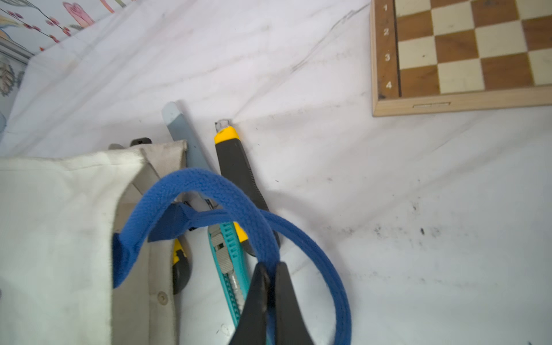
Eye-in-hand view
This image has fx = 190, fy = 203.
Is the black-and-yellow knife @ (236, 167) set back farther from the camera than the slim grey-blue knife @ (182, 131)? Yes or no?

No.

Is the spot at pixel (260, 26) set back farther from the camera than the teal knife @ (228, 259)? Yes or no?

Yes.

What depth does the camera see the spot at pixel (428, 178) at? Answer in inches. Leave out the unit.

6.4

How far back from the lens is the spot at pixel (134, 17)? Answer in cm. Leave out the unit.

38.5

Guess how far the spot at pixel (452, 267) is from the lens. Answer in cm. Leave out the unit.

14.6

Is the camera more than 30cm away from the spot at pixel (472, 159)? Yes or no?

No.

